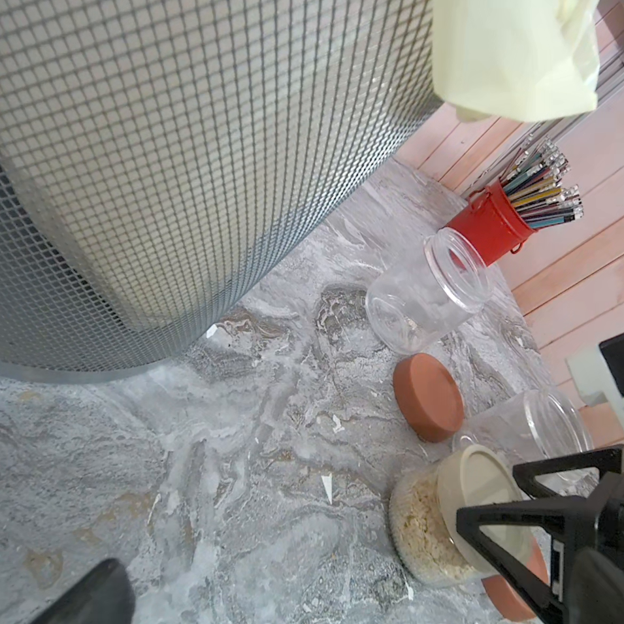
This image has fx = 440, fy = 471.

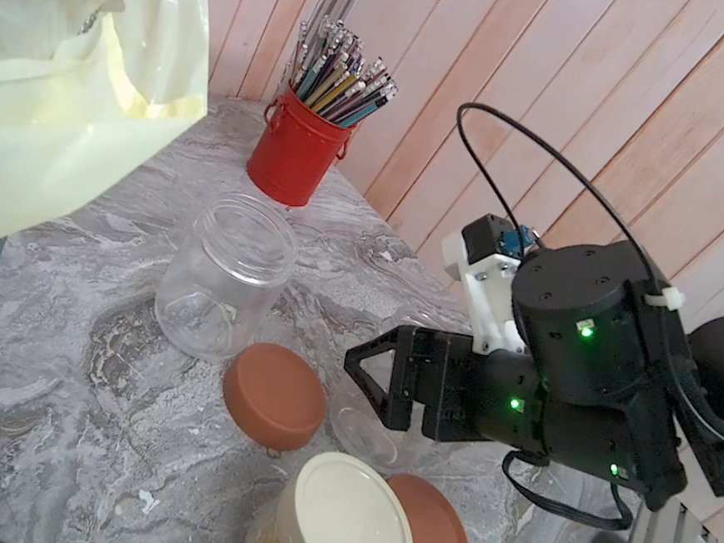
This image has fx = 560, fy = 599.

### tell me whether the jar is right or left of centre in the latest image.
Left.

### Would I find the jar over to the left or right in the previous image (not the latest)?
Right.

